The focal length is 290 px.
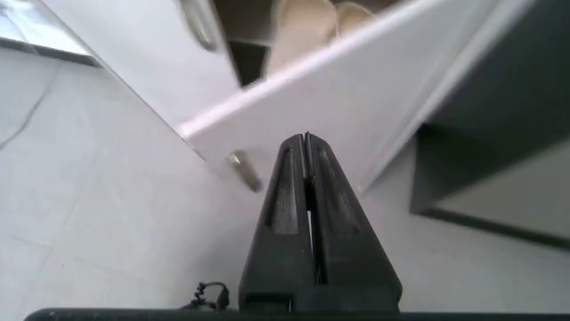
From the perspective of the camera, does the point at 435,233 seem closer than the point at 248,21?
No

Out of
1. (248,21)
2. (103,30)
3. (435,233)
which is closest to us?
(103,30)

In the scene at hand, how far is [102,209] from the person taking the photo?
1046mm

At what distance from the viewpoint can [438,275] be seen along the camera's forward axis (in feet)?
2.785

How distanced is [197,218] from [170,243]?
125mm

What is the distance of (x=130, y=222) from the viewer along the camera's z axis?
1.018 metres

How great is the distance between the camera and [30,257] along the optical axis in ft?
3.397

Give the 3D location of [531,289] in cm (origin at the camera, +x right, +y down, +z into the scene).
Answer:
(69.6, 36.5, 81.5)

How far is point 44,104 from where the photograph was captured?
122.2cm

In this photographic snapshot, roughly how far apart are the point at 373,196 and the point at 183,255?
65.5 centimetres

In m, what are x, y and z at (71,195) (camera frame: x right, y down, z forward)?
(-0.788, 0.135, 1.078)

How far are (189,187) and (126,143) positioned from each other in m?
0.333

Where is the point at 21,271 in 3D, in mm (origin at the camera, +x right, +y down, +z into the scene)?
(-924, 396, 1025)

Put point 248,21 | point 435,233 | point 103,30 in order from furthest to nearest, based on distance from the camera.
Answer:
point 435,233, point 248,21, point 103,30

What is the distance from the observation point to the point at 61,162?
112.7 cm

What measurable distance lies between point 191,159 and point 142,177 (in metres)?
0.192

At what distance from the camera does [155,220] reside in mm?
1006

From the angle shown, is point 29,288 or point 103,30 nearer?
point 103,30

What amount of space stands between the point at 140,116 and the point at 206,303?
0.738 metres

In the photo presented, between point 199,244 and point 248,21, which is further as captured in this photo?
point 199,244

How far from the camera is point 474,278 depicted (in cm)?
83.7

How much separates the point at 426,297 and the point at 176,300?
0.766m

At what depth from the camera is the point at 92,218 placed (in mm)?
1043
